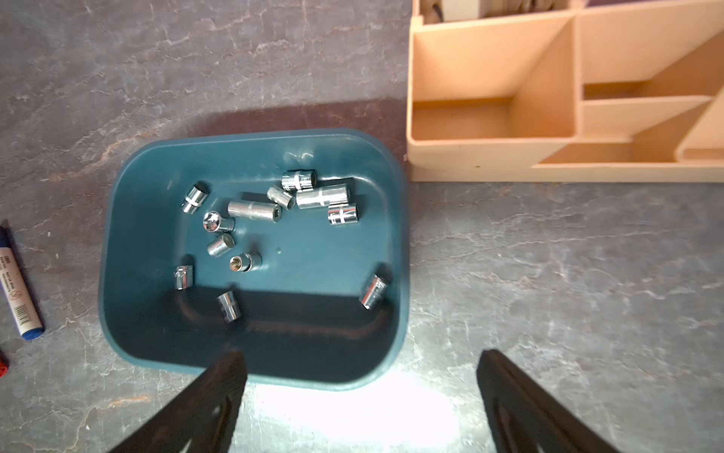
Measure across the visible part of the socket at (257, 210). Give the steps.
Actual size ≈ 5.2 cm
Edge pixels: (228, 207), (281, 213)
Size in pixels = √((281 - 228)² + (213 - 207)²) = 53 px
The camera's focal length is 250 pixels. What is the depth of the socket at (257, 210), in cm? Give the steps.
Distance = focal length × actual size / size in pixels = 250 × 5.2 / 53 = 24.5 cm
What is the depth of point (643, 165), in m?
0.158
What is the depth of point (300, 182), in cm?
23.4
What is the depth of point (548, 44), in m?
0.146
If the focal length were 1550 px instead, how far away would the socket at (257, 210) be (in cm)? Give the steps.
Distance = focal length × actual size / size in pixels = 1550 × 5.2 / 53 = 152.1 cm
